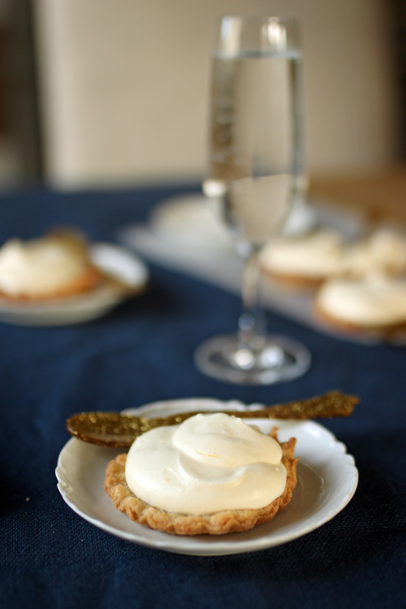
Which would need a longer box to fit in, the white scalloped plate located at (289, 524) or the tart with cream topping located at (203, 477)?

The white scalloped plate.

I'm about to grab the champagne flute located at (254, 181). How wide is it?

6.0 centimeters.

Determine whether the golden pastry crust located at (196, 521) is narrower than 10 centimeters. Return a boolean.

True

How long would a straight line from the tart with cream topping located at (203, 477) to the champagne flute located at (254, 181) be?

25.0 centimeters.

